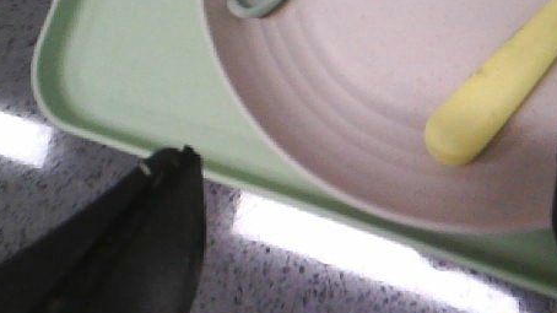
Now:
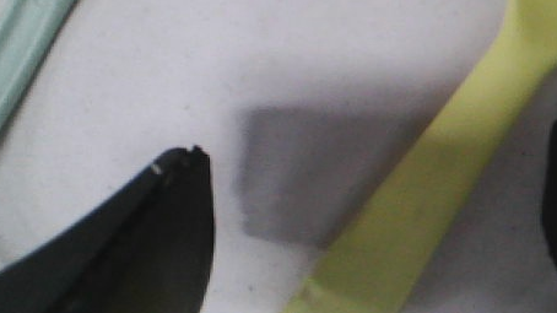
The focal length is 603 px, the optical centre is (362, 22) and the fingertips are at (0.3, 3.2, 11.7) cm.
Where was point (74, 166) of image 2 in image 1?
[342, 3]
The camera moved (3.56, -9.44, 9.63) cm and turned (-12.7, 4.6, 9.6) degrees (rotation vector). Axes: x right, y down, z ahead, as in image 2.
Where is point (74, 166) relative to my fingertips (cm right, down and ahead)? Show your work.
Match in image 1: (342, 3)
Lens distortion: small
Without the rotation = (342, 3) rotated by (12.7, -4.6, -9.6) degrees = (277, -126)
Disparity in y = -126 - 166 = -292 px
Pixels from centre = -126 - 22 = -148 px
Depth = (focal length * move down - pixels from centre * move ahead) / disparity = (603 * (-9.44) - (-148) * 9.63) / (-292) = (-5692.32 - (-1425.24)) / (-292) = -4267.08 / (-292) = 14.6 cm
Right of the camera = (x - centre x) * depth / focal length = (74 - 362) * 14.6 / 603 = -7.0 cm
Down from the camera = (y - centre y) * depth / focal length = (166 - 22) * 14.6 / 603 = 3.5 cm
From the fingertips = (right, down, depth) - fingertips = (-7.0, 3.5, 14.6) - (0.3, 3.2, 11.7) = (-7.3, 0.3, 2.9) cm
Is that point where the fingertips would close? no
